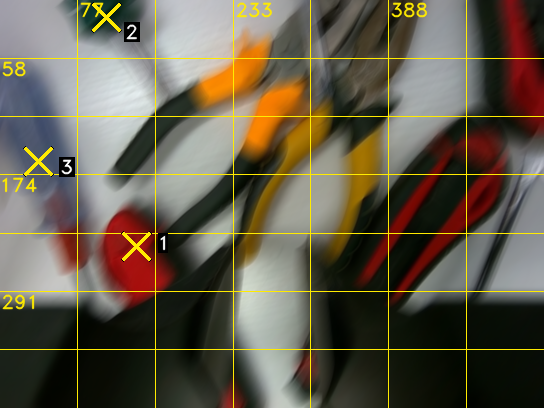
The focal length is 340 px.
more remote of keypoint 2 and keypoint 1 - Keypoint 1.
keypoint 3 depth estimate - 16 cm.
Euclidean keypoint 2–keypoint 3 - 8 cm.
